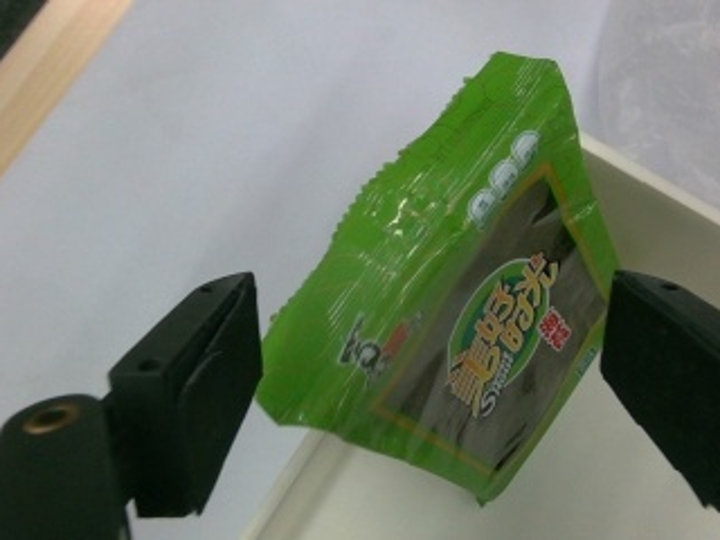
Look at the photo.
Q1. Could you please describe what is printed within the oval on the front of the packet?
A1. Large stylised Chinese characters

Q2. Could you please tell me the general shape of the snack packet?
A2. Roughly rectangular

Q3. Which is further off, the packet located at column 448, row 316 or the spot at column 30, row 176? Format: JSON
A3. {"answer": "spot at column 30, row 176"}

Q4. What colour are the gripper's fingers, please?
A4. Black

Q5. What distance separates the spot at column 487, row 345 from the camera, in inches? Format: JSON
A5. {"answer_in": 6.1}

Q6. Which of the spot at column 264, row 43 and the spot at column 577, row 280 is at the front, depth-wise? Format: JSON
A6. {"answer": "spot at column 577, row 280"}

